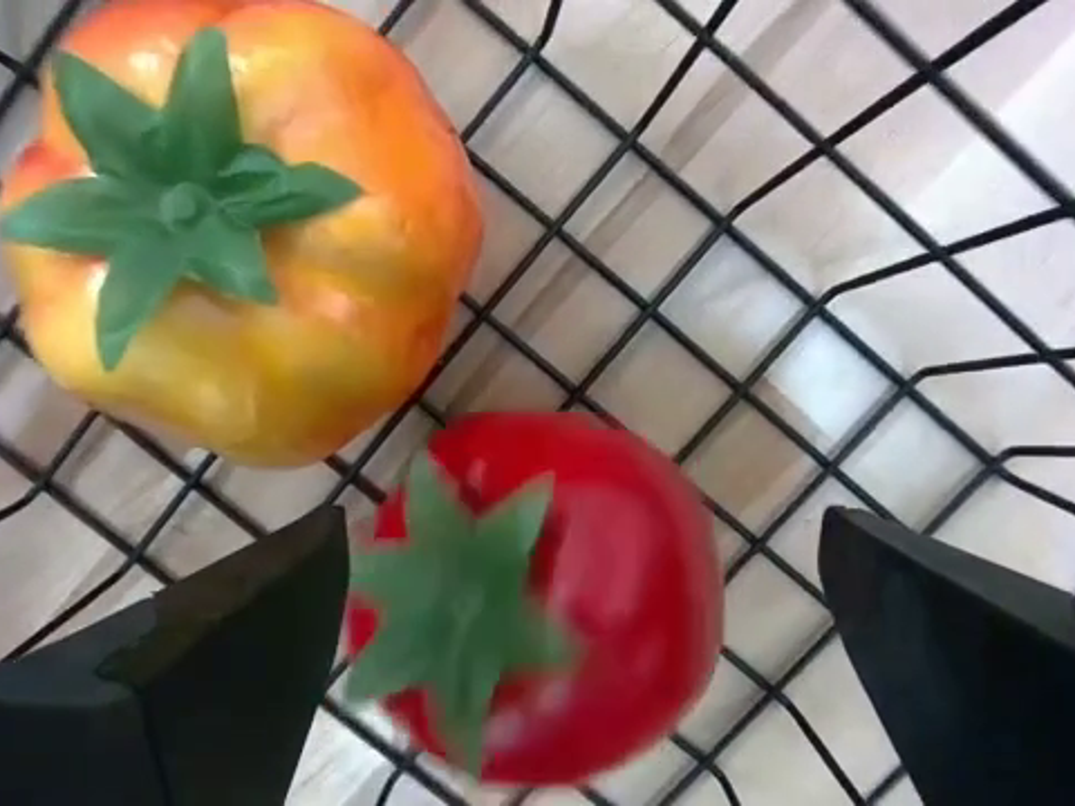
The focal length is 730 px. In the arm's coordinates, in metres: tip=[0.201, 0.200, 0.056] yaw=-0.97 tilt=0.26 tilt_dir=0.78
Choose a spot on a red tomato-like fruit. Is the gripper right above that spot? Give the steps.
Red tomato-like fruit: pixel (552, 592)
Going straight down, the gripper lands at: (589, 525)
Offset right in the image ≈ -0.006 m
Offset up in the image ≈ -0.010 m
Image right, in the arm's axes = (cos(yaw), sin(yaw)) = (cos(-0.97), sin(-0.97)) = (0.565, -0.825)
Image up, in the arm's axes = (-sin(yaw), cos(yaw)) = (0.825, 0.565)
Move = offset right × image right + offset up × image up = -0.006 × (0.565, -0.825) + (-0.010) × (0.825, 0.565) = (-0.012, -0.001) m
Goal = tip + move = (0.201, 0.200) + (-0.012, -0.001) = (0.189, 0.199) m
Length of the move = √((-0.012)² + (-0.001)²) = 0.012 m
Lined up (within 0.02 m)? 0.012 < 0.02, so yes
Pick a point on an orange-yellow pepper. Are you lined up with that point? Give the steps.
Orange-yellow pepper: pixel (229, 225)
Going straight down, the gripper lands at: (589, 525)
Offset right in the image ≈ -0.051 m
Offset up in the image ≈ 0.046 m
Image right, in the arm's axes = (cos(yaw), sin(yaw)) = (cos(-0.97), sin(-0.97)) = (0.565, -0.825)
Image up, in the arm's axes = (-sin(yaw), cos(yaw)) = (0.825, 0.565)
Move = offset right × image right + offset up × image up = -0.051 × (0.565, -0.825) + 0.046 × (0.825, 0.565) = (0.009, 0.068) m
Goal = tip + move = (0.201, 0.200) + (0.009, 0.068) = (0.210, 0.268) m
Length of the move = √(0.009² + 0.068²) = 0.069 m
Lined up (within 0.02 m)? 0.069 ≥ 0.02, so no
